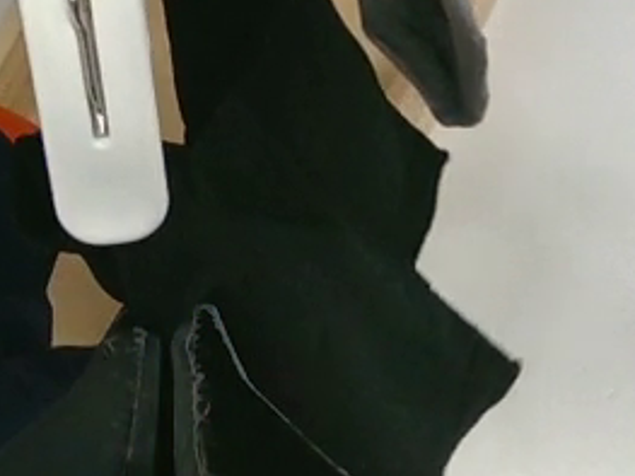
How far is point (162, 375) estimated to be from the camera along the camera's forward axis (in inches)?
4.44

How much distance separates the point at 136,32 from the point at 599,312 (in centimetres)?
38.5

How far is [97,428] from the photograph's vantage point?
0.092 metres

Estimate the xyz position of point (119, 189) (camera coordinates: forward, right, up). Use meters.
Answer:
(0.123, -0.026, 0.006)

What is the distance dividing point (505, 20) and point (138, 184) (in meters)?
0.418

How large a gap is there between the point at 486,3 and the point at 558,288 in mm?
150

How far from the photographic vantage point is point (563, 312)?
0.466 meters

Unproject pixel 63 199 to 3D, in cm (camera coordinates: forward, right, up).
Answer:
(12.2, -3.3, 0.5)

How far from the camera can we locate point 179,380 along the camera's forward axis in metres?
0.109

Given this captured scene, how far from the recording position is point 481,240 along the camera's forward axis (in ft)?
1.582

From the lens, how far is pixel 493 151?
49.2cm

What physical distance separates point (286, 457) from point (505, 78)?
436 mm

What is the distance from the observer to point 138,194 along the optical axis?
0.408 ft

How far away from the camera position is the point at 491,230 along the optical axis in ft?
1.582

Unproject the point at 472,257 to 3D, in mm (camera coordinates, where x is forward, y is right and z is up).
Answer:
(481, 74, -9)

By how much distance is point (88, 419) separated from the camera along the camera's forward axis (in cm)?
9.6
